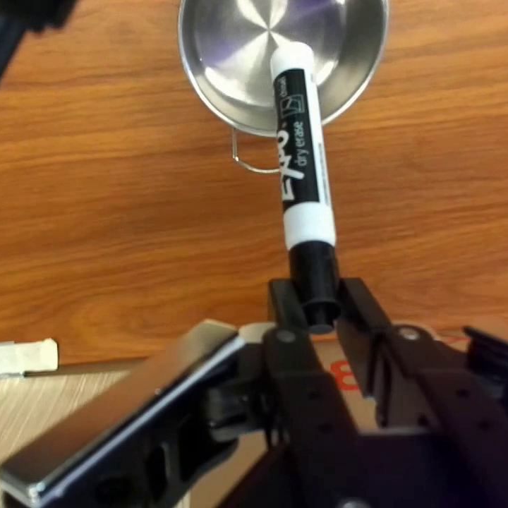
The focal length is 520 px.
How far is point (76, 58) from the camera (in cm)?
31.2
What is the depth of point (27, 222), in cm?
35.5
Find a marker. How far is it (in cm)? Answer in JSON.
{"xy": [310, 235], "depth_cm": 17.3}
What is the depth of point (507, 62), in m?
0.315
